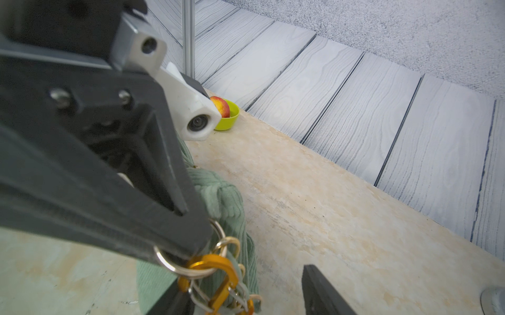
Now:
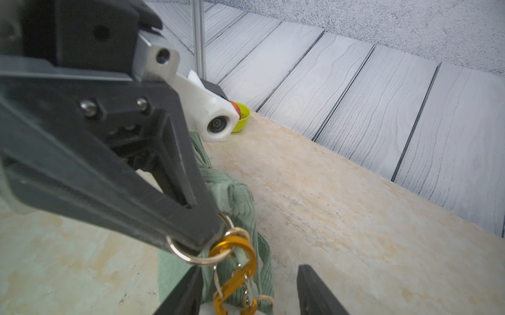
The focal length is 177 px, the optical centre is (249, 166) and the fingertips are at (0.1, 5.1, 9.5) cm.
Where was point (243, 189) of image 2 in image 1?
[232, 191]
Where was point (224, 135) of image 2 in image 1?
[204, 134]
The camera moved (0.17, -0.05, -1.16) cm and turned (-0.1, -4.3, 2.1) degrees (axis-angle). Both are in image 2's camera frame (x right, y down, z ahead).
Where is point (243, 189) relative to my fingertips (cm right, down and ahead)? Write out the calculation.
Match in image 1: (232, 191)
Lens distortion: small
Without the rotation = (232, 191) rotated by (0.1, 4.3, -2.1) degrees = (246, 191)
Parallax in x = 246 - 243 = 3 px, too small to triangulate
Estimated depth ≈ 9.9 cm
Right of the camera = (x - centre x) × depth / focal length = (243 - 249) × 9.9 / 177 = -0.3 cm
Down from the camera = (y - centre y) × depth / focal length = (189 - 166) × 9.9 / 177 = 1.3 cm
Offset = (right, down, depth) - fingertips = (-0.3, 1.3, 9.9) - (0.1, 5.1, 9.5) = (-0.4, -3.8, 0.4) cm
Would closing now pinch that exact spot? no
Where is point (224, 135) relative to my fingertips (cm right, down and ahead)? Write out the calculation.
Match in image 1: (204, 134)
Lens distortion: small
Without the rotation = (204, 134) rotated by (0.1, 4.3, -2.1) degrees = (217, 136)
Parallax in x = 217 - 224 = -7 px, too small to triangulate
Estimated depth ≈ 15.6 cm
Right of the camera ≈ -2.3 cm
Down from the camera ≈ -2.5 cm
Offset = (right, down, depth) - fingertips = (-2.3, -2.5, 15.6) - (0.1, 5.1, 9.5) = (-2.4, -7.6, 6.1) cm
Would closing now pinch that exact spot? no
